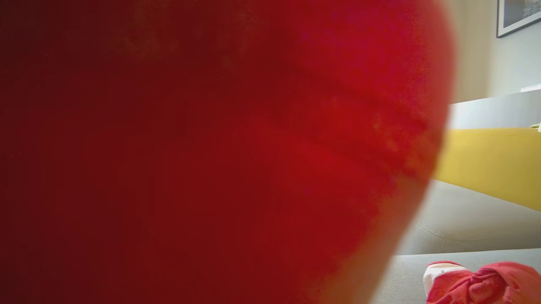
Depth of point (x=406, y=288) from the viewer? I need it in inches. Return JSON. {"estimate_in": 15}
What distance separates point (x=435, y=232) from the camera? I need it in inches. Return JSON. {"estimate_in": 26}
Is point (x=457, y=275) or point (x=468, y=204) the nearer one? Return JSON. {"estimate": "point (x=457, y=275)"}
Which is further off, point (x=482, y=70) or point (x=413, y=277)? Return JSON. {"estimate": "point (x=482, y=70)"}
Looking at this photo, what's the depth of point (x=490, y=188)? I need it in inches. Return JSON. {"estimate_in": 38}
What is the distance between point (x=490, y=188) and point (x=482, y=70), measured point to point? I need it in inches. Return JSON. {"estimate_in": 52}
